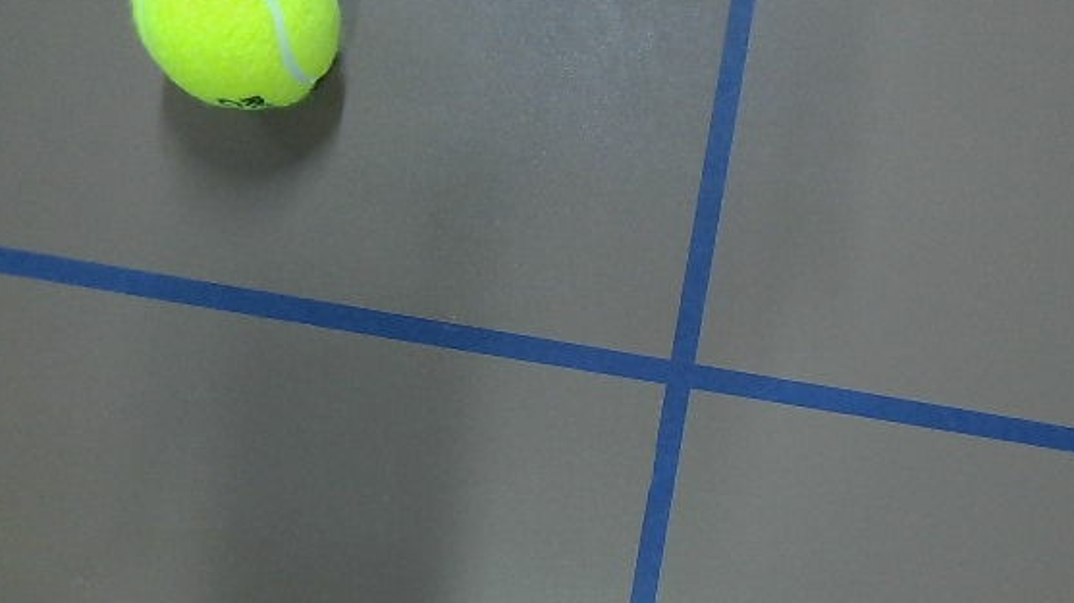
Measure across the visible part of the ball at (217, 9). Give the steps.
True span: about 6.7 cm
Endpoints: (132, 9), (338, 9)
Apparent span = 338 - 132 = 206 px
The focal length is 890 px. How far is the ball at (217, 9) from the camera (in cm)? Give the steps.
Distance = focal length * true span / apparent span = 890 * 6.7 / 206 = 28.9 cm
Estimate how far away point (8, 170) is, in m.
0.346
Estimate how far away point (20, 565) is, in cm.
34.3
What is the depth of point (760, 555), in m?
0.364
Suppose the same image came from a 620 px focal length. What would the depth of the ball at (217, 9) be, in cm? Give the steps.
Distance = focal length * true span / apparent span = 620 * 6.7 / 206 = 20.2 cm
